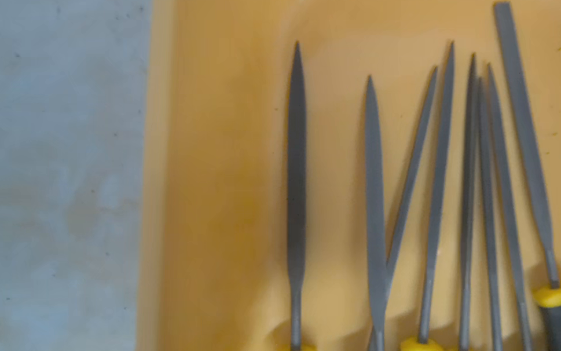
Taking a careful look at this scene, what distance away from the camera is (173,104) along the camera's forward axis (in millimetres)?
104

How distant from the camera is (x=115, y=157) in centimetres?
17.7

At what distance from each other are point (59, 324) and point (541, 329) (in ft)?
0.615

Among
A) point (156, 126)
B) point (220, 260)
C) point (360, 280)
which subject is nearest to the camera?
point (156, 126)

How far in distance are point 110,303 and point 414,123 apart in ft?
0.442

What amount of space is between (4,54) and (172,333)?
0.138 meters

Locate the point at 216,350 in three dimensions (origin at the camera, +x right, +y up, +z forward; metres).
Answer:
(-0.017, -0.050, 0.130)

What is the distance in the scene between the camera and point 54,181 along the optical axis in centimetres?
18.1

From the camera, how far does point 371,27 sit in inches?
6.06

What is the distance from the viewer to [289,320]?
157mm

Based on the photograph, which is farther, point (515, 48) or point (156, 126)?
point (515, 48)

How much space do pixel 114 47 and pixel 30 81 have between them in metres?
0.034

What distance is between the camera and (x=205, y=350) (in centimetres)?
12.3

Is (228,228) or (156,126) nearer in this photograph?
(156,126)

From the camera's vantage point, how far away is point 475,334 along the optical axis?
14.2 cm

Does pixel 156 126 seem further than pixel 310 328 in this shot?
No

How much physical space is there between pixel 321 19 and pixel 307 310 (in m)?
0.108

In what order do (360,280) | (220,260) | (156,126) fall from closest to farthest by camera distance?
(156,126)
(220,260)
(360,280)

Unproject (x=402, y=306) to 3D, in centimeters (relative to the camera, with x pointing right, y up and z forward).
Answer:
(4.8, -4.9, 14.9)

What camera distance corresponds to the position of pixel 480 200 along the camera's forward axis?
0.469ft

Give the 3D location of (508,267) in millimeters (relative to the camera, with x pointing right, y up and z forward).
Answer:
(91, -35, 140)

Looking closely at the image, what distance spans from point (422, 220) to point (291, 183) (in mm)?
54

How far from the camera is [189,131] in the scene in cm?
11.1
